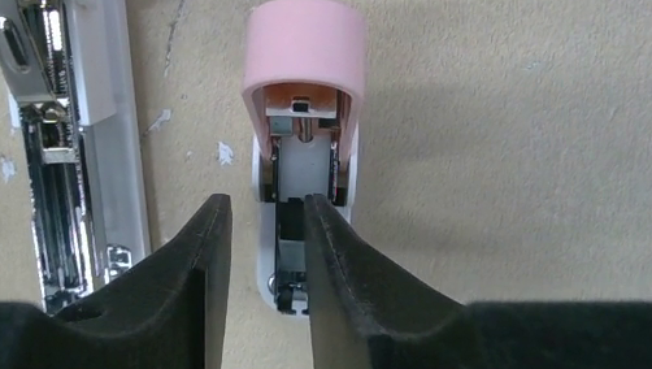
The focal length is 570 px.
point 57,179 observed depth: 5.7 in.
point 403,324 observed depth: 2.9 in.
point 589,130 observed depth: 6.6 in.
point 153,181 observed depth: 6.8 in.
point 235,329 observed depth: 7.4 in.
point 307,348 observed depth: 7.5 in.
